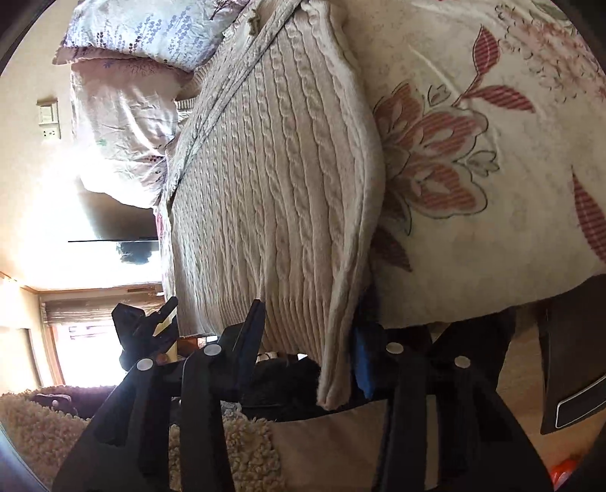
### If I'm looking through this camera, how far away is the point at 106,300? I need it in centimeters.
235.1

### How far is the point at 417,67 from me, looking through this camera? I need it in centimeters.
7.5

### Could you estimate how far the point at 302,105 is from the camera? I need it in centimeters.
13.3

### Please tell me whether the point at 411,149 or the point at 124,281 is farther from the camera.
point at 124,281

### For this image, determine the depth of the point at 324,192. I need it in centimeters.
12.4

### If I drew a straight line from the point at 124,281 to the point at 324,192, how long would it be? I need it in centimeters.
332.8

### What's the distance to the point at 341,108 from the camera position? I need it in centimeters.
11.0

